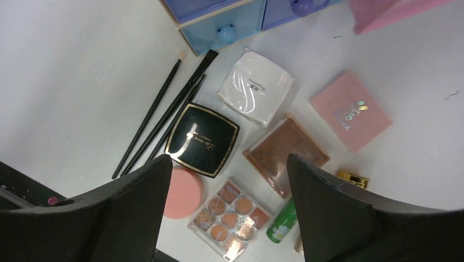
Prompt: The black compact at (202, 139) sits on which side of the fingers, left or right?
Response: left

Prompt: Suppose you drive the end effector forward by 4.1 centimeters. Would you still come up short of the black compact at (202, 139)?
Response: yes

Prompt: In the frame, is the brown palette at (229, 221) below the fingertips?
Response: yes

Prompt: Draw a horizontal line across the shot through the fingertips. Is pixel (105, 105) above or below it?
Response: above

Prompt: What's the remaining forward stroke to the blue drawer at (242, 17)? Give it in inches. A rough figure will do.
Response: 5 inches

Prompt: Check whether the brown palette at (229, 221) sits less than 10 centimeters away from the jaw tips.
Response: no

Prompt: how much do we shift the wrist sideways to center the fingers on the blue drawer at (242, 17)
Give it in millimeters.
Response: 12 millimeters to the right

